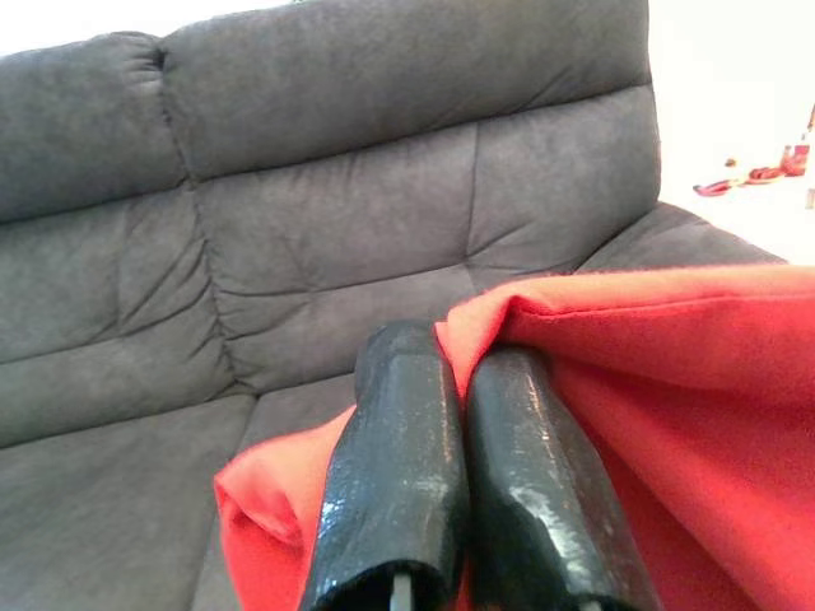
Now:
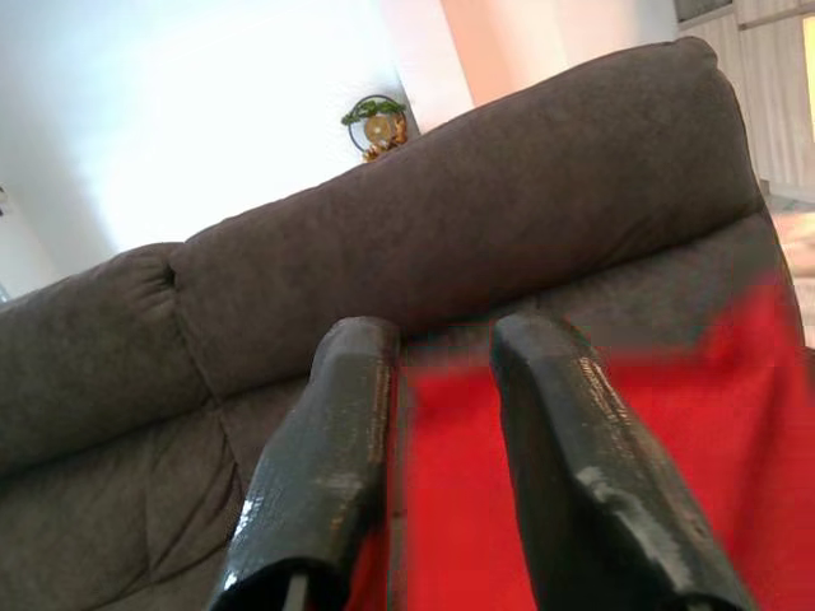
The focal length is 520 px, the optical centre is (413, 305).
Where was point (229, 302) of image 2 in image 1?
[221, 84]
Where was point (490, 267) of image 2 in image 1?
[448, 87]
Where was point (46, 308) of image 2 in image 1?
[31, 64]
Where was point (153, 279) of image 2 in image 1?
[143, 57]
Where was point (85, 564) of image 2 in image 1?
[59, 310]
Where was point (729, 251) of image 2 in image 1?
[622, 106]
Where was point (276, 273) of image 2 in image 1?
[269, 63]
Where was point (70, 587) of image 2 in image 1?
[43, 329]
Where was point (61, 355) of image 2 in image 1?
[49, 110]
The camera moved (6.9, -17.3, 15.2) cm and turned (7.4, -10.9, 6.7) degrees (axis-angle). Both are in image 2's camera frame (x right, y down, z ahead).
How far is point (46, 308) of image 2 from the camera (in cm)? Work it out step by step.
Same point in image 1: (31, 64)
Lens distortion: small
Corrected for the turn = (31, 64) rotated by (-7.4, 10.9, -6.7) degrees = (160, 196)
Disparity in x = 160 − 46 = 114 px
Pixels from centre = 160 − 413 = -253 px
Depth = (focal length × move right − pixels from centre × move ahead) / disparity = (520 × 6.9 − (-253) × 15.2) / 114 = (3588 − (-3845.6)) / 114 = 7433.6 / 114 = 65.2 cm
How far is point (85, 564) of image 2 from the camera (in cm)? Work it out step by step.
Same point in image 1: (59, 310)
Lens distortion: small
Corrected for the turn = (59, 310) rotated by (-7.4, 10.9, -6.7) degrees = (191, 406)
Disparity in y = 406 − 564 = -158 px
Pixels from centre = 406 − 305 = 101 px
Depth = (focal length × move down − pixels from centre × move ahead) / disparity = (520 × (-17.3) − 101 × 15.2) / (-158) = (-8996 − 1535.2) / (-158) = -10531.2 / (-158) = 66.7 cm
